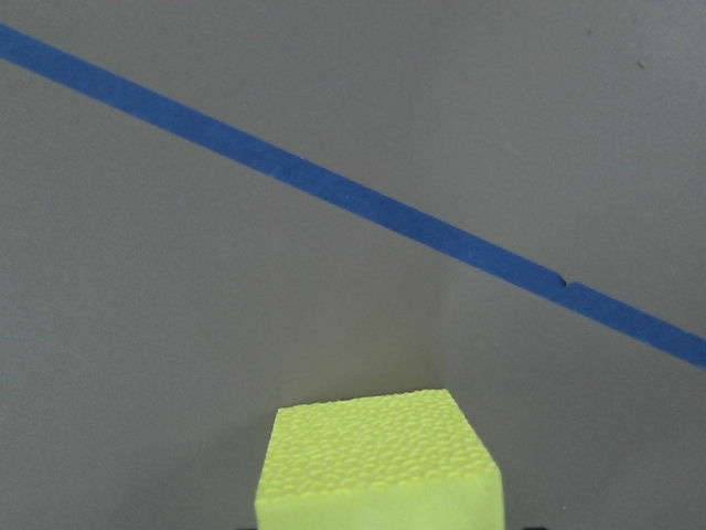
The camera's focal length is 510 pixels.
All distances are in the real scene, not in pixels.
distance between pixel x=95, y=181 and pixel x=692, y=20 = 20.8 centimeters
pixel x=95, y=181 camera distance = 17.2 centimeters
pixel x=70, y=64 → pixel x=181, y=495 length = 15.4 centimeters
viewer distance to pixel x=181, y=495 = 18.8 centimeters
pixel x=70, y=64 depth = 16.7 centimeters
pixel x=539, y=155 observed depth = 17.6 centimeters
